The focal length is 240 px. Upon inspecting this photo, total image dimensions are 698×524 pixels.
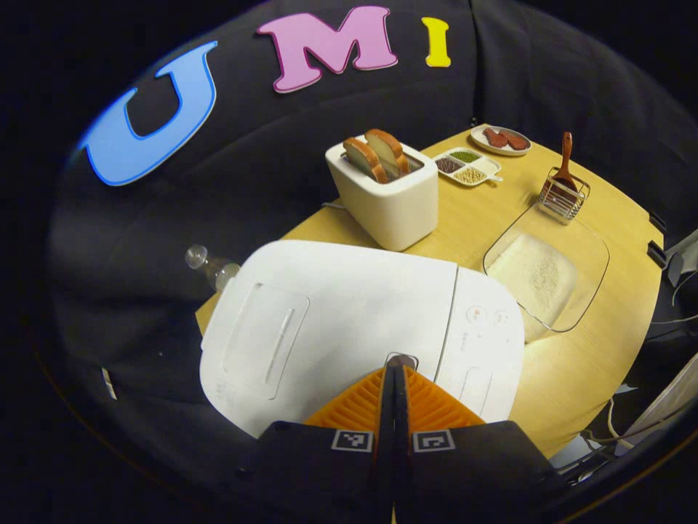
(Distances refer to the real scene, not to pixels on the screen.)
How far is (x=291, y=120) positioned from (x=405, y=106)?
347mm

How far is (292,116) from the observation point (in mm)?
401

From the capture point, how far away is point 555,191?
319 mm

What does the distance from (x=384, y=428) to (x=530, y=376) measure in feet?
1.025

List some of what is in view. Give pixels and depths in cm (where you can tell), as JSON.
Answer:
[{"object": "wire chopstick holder", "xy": [563, 199]}, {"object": "small button", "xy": [402, 358], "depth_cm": 14.2}, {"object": "white rice cooker", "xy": [331, 313], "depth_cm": 17.6}, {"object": "wooden table", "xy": [579, 364]}, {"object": "clear bottle", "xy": [211, 266]}, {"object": "wooden spoon", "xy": [566, 160], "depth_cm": 27.7}]

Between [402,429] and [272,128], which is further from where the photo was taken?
[272,128]

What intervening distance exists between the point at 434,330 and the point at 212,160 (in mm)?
496

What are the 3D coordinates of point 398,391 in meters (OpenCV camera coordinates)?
(0.023, 0.077, 0.102)

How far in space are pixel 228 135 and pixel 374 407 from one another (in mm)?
516

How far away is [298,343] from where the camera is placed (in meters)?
0.166

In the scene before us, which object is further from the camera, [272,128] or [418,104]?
[418,104]

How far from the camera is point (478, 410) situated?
0.345 feet

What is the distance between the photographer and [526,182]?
1.401 ft

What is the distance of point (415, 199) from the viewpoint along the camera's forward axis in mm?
324

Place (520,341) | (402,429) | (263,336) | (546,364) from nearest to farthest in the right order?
1. (402,429)
2. (520,341)
3. (263,336)
4. (546,364)

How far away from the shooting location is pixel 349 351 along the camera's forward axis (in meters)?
0.154

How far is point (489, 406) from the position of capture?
0.105 meters

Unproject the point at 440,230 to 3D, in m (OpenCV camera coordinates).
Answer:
(0.173, -0.070, 0.418)
